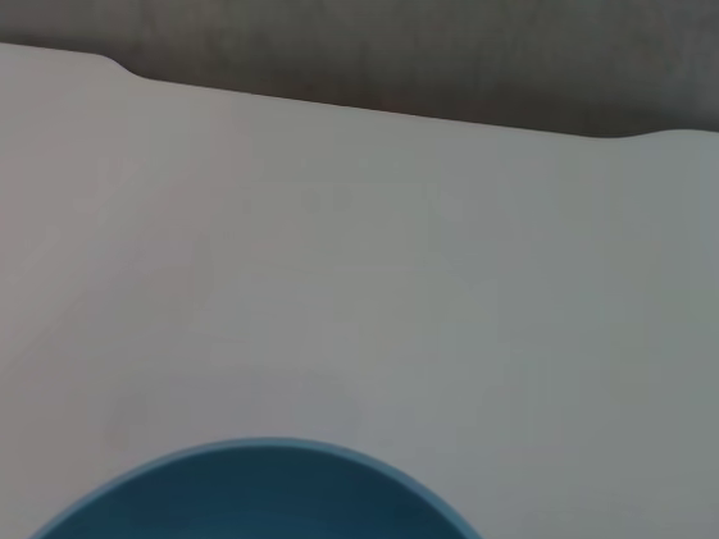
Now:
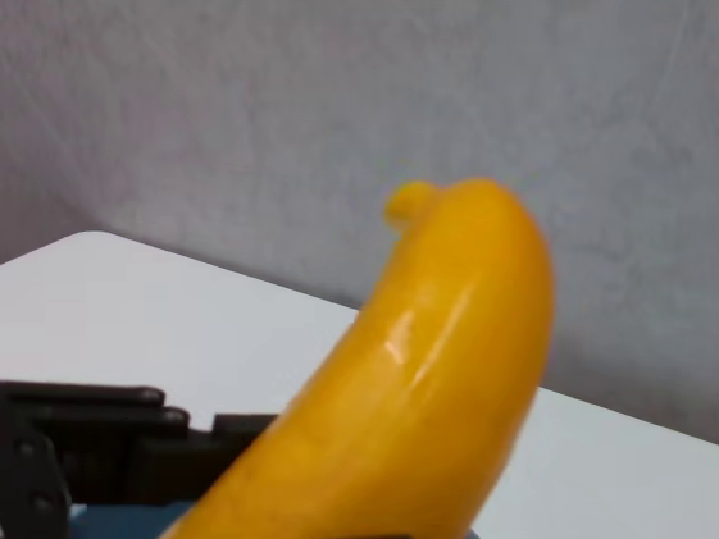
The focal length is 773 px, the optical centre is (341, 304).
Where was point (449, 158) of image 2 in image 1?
out of view
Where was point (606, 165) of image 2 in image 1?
out of view
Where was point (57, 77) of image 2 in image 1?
out of view
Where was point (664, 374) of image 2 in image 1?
[353, 56]
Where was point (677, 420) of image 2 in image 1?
[374, 105]
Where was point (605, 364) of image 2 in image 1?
[298, 58]
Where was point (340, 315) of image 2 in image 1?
[18, 55]
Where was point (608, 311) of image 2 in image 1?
out of view
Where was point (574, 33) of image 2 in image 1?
out of view
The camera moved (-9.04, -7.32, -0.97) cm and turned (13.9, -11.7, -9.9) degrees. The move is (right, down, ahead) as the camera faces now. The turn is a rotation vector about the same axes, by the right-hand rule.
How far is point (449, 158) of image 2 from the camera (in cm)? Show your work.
In image 1: out of view, so can't triangulate
Depth by eye: about 56.5 cm
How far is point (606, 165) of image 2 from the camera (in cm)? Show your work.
In image 1: out of view, so can't triangulate
Depth by eye: about 50.2 cm
